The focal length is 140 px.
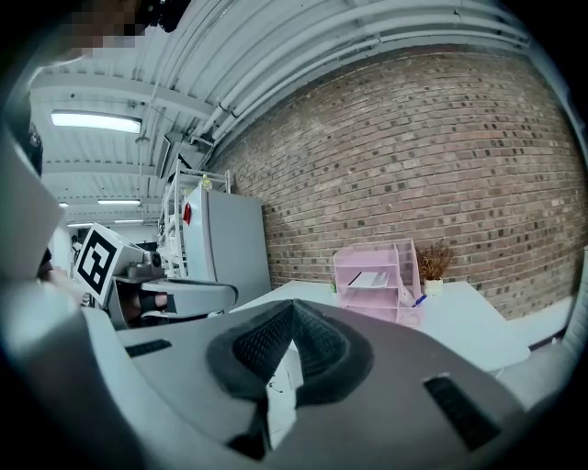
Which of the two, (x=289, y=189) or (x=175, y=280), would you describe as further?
(x=289, y=189)

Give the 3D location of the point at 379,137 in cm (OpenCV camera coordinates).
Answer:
(53.6, -59.1, 67.9)

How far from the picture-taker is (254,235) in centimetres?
110.4

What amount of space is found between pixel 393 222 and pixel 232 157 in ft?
6.022

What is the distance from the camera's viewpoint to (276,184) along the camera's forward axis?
117.0 centimetres

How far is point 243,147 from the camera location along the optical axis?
1439mm

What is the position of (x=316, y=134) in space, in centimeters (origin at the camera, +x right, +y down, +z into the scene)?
(17.5, -74.5, 91.9)

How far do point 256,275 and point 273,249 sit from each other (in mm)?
279

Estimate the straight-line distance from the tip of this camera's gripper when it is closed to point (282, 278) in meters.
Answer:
1.139

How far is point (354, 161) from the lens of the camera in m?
0.791

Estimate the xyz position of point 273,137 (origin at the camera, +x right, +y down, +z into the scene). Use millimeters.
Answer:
(-191, -906, 1162)

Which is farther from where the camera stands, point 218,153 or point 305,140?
point 218,153

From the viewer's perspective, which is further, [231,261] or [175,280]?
[231,261]

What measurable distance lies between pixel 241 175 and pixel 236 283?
1.164m

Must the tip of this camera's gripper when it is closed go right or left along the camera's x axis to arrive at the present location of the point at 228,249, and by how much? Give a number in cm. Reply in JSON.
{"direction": "left", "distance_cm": 43.7}

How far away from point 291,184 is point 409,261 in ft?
3.160

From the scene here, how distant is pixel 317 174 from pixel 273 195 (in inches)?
17.14

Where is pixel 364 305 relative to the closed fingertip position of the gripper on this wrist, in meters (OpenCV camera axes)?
(0.265, 0.213, 0.334)

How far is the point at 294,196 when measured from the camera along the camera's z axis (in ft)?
3.507

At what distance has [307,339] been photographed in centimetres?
8.1

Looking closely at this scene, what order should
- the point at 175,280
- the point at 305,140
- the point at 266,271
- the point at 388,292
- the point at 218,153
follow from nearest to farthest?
the point at 175,280 → the point at 388,292 → the point at 305,140 → the point at 266,271 → the point at 218,153

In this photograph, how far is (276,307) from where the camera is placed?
9.0cm

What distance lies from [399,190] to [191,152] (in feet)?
8.078

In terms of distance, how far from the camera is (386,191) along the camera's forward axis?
27.59 inches

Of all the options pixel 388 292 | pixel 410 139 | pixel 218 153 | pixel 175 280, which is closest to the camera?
pixel 175 280

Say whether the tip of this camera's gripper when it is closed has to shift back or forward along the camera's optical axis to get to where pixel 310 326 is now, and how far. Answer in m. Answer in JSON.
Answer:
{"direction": "back", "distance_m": 0.028}

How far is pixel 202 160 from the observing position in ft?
5.869
